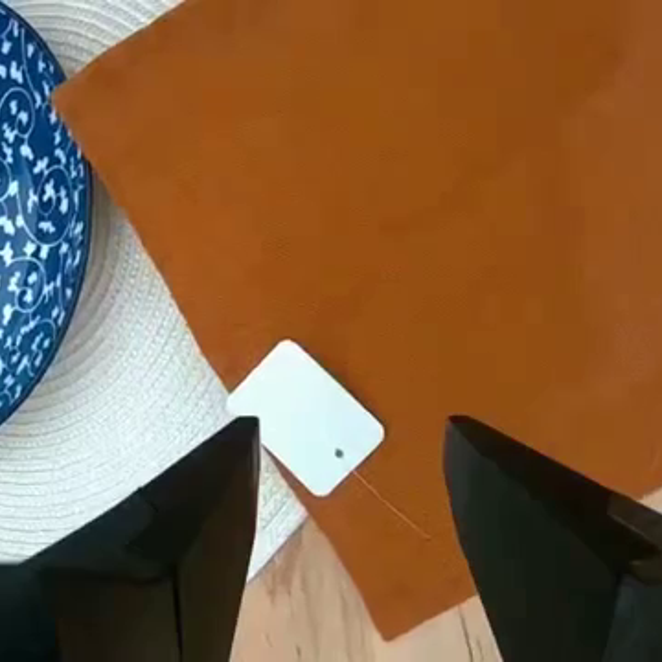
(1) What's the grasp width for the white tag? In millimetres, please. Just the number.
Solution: 50
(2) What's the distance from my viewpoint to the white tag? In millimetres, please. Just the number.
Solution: 217
